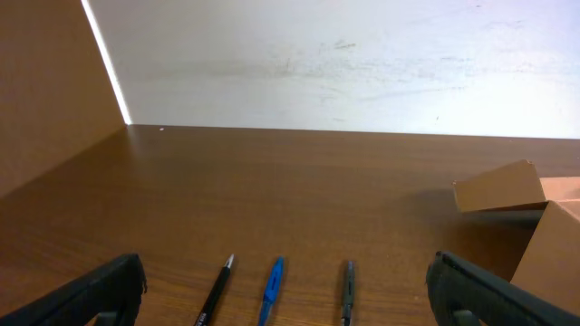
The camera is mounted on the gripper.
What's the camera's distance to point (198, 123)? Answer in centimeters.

67.8 cm

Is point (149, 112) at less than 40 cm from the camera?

nope

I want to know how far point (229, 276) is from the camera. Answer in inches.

11.9 in

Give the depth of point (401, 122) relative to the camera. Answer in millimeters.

588 mm

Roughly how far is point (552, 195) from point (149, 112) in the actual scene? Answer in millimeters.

752 mm

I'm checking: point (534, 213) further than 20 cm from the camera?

yep

